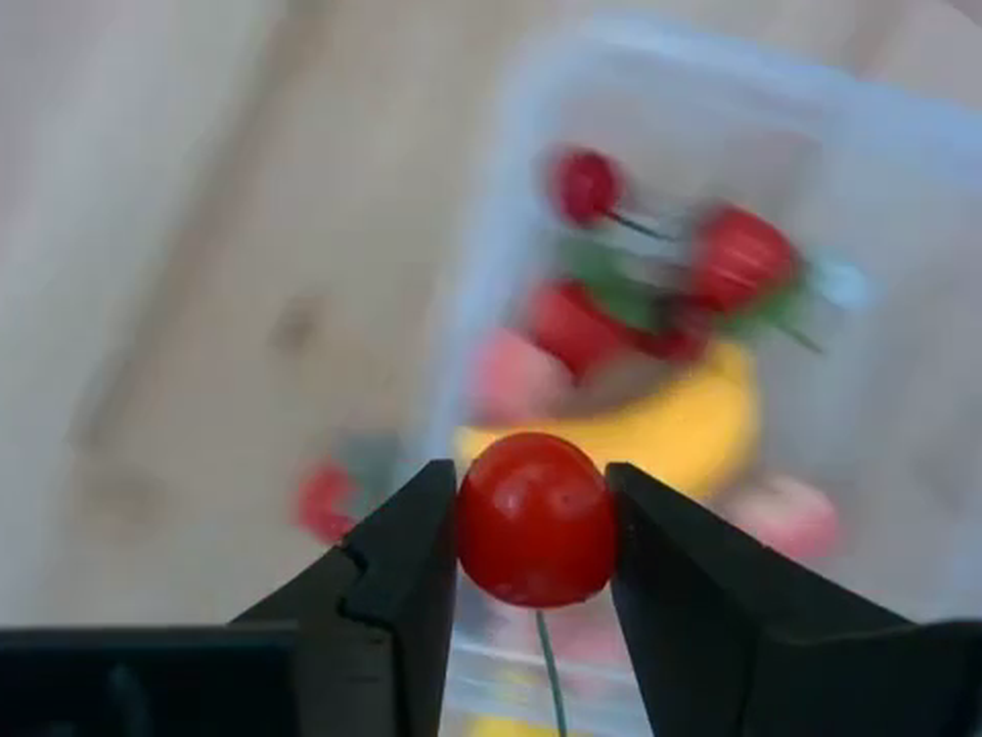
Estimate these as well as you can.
the round red fruit at (745, 254)/the red cherry at (537, 523) farther from lens	The round red fruit.
estimated width of the round red fruit at (745, 254)	2.9 centimetres.
